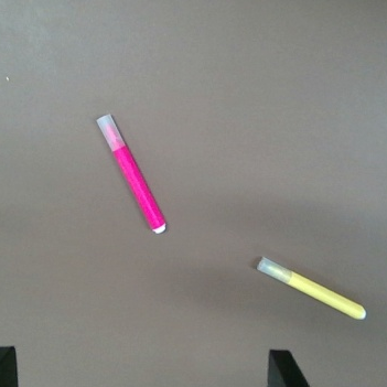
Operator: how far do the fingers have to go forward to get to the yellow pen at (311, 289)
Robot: 293 mm.
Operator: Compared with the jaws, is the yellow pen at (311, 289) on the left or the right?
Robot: Right.
